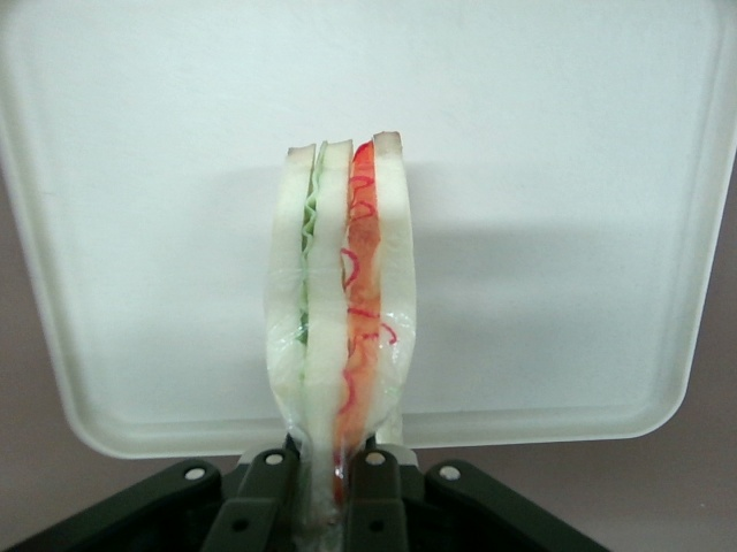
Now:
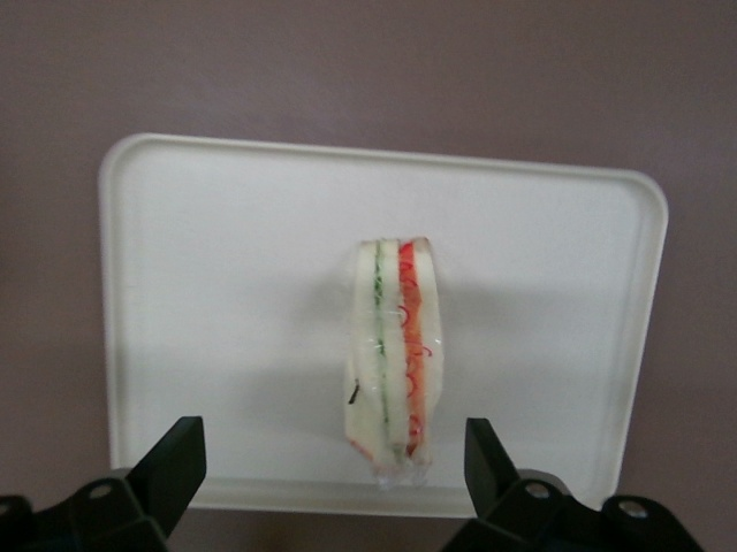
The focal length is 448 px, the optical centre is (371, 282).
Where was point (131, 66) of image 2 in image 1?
out of view
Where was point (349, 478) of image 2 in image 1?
hidden
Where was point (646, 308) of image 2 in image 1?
[721, 168]
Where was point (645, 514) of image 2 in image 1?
on the gripper
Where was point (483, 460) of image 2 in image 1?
on the gripper
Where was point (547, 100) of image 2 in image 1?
out of view
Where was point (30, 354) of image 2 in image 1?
out of view
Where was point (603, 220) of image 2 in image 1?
[666, 50]
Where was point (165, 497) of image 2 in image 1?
on the gripper
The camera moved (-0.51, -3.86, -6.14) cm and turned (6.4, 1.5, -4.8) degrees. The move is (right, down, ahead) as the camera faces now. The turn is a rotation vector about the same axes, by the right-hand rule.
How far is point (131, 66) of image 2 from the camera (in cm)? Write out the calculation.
Same point in image 1: out of view, so can't triangulate
Estimated depth ~ 28.5 cm
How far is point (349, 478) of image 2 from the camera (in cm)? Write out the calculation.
Same point in image 1: hidden, so can't triangulate
Estimated depth ~ 33.8 cm
